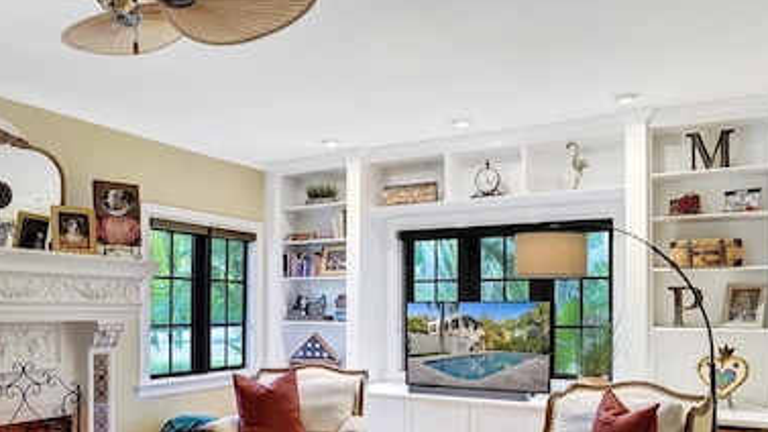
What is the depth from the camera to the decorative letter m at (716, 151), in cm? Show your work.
Edges: (684, 136), (732, 136)
Real size across the view ≈ 30.7 cm
Size in the image = 732 - 684 = 48 px
Focal length ≈ 640 px
Distance = focal length * real size / size in the image = 640 * 30.7 / 48 = 409.3 cm
